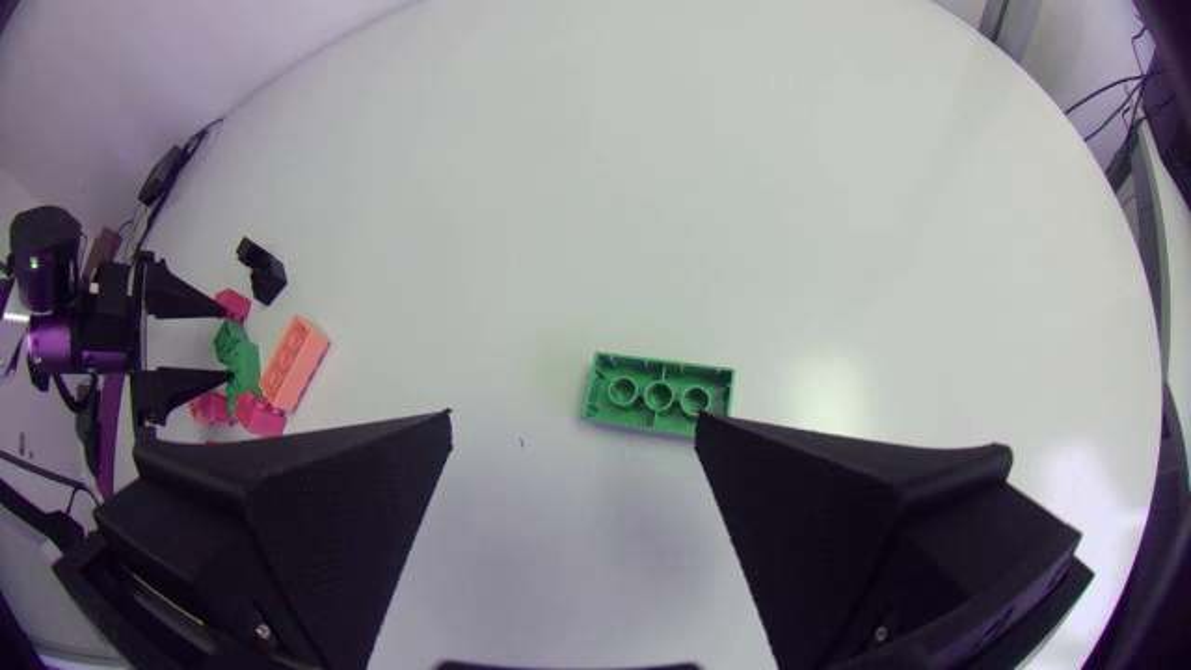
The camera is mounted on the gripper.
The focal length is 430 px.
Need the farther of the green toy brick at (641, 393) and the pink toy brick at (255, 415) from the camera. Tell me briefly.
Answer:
It's the pink toy brick.
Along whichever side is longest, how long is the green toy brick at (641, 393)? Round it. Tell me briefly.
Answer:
Around 6 cm long.
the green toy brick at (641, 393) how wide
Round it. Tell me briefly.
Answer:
Just about 3 cm.
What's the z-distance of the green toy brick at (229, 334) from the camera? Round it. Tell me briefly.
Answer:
Looks like 28 cm.
